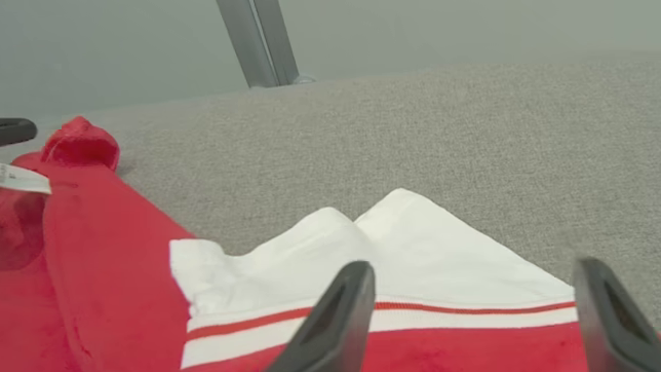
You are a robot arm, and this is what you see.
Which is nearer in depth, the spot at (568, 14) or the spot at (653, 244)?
the spot at (653, 244)
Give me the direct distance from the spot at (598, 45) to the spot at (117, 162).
approximately 60.6 cm
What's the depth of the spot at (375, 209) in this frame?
approximately 25.4 cm
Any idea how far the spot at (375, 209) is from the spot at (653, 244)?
approximately 13.5 cm
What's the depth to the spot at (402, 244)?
approximately 22.9 cm
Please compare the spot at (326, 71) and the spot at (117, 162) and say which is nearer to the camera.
the spot at (117, 162)
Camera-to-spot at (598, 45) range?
approximately 65.2 cm
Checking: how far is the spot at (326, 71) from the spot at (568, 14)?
approximately 32.4 cm
